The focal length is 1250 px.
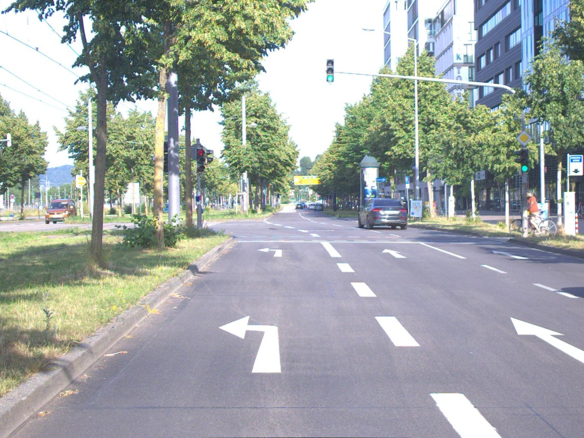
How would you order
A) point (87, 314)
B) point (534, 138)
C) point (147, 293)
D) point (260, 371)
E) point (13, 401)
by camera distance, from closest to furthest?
point (13, 401) < point (260, 371) < point (87, 314) < point (147, 293) < point (534, 138)

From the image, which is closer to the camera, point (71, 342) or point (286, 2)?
point (71, 342)

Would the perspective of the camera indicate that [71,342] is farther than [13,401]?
Yes

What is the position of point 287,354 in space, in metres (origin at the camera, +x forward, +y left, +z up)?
(11.92, 0.05, -1.28)

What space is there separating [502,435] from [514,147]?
41.8 meters

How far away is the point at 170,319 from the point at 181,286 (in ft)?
12.4

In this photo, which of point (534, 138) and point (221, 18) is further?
point (534, 138)

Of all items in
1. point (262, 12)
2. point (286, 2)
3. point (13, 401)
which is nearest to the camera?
point (13, 401)

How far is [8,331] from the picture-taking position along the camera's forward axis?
40.4 ft

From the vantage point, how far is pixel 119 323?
42.9 ft

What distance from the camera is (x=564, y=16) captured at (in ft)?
97.9

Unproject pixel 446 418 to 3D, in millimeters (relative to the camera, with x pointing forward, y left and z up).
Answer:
(8590, -1065, -1360)

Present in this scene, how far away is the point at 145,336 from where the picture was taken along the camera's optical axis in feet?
43.5

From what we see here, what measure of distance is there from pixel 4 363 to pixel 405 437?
3.52 metres

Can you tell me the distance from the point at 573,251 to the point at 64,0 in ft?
57.0

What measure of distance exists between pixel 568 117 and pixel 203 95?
11.3 m

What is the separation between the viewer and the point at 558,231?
4014cm

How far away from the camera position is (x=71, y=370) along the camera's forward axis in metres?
9.74

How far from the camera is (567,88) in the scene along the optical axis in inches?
1570

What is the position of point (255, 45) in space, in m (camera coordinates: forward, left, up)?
(29.79, 0.88, 4.11)

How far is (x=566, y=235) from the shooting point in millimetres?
39893

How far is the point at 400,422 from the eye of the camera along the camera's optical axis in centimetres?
835

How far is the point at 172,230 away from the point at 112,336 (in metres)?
18.7
